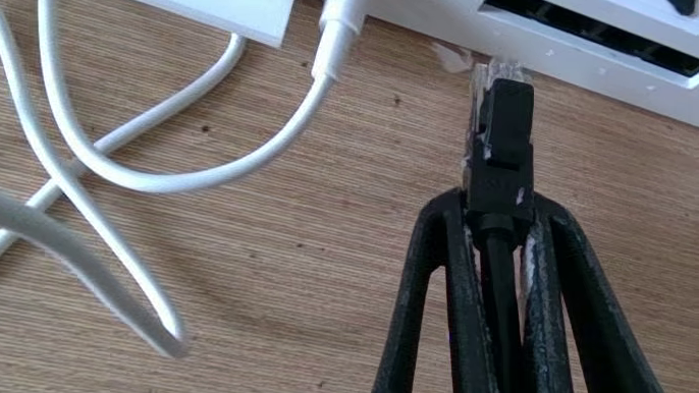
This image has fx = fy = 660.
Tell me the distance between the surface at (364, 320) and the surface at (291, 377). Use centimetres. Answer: 1.8 cm
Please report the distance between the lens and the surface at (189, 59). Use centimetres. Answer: 14.2 cm
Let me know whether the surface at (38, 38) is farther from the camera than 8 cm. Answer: Yes
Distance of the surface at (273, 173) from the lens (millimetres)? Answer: 139 mm
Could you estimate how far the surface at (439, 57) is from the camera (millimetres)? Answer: 153 mm
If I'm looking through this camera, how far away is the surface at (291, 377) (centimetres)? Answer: 12.8 cm
